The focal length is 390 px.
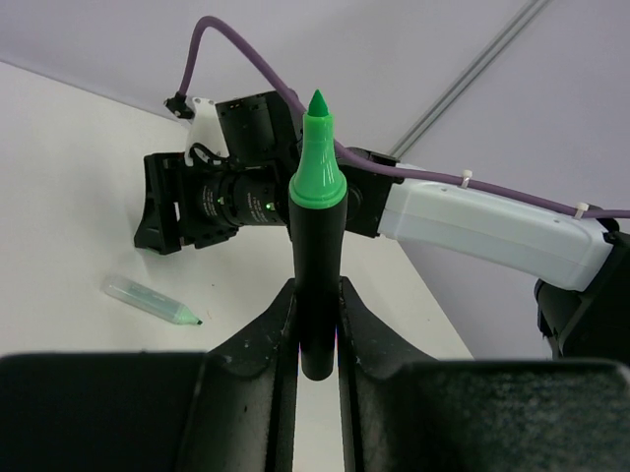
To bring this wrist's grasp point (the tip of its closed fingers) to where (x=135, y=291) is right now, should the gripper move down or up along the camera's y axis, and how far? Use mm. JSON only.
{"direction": "down", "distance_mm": 37}

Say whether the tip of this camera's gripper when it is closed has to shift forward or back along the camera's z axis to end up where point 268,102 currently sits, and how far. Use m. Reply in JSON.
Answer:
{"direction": "forward", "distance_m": 0.168}

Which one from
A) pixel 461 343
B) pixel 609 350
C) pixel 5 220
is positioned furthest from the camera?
pixel 461 343

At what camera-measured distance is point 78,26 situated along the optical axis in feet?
1.782

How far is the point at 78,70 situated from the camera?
1.923 feet

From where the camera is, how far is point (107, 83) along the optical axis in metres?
0.619

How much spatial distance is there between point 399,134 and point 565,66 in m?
0.389

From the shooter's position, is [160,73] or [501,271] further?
[501,271]

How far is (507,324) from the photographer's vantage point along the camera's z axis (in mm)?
827

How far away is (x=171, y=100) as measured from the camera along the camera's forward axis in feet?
1.237

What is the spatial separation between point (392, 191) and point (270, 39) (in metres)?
0.506

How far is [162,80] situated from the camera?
65.4 centimetres

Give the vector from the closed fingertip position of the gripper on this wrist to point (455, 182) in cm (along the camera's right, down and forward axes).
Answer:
(11.4, -6.5, 17.2)

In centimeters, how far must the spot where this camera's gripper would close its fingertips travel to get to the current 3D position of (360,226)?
18.2

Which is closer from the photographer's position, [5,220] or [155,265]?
[5,220]

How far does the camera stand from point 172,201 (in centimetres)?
38.8

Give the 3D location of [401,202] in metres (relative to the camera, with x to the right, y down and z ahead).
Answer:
(0.065, -0.029, 0.313)

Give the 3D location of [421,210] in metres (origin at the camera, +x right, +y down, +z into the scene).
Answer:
(0.082, -0.022, 0.312)

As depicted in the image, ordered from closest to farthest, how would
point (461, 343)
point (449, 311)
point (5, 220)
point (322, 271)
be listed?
point (322, 271) → point (5, 220) → point (461, 343) → point (449, 311)

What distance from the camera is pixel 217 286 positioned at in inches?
19.08

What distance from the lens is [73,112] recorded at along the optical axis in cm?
53.3

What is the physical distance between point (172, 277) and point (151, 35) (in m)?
0.399

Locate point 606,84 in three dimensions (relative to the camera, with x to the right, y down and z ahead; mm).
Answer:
(563, -303, 751)

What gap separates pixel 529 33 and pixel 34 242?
101.2 cm

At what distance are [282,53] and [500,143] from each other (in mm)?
530

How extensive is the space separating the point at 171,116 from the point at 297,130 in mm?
474

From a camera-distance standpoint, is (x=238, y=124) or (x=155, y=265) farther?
(x=155, y=265)
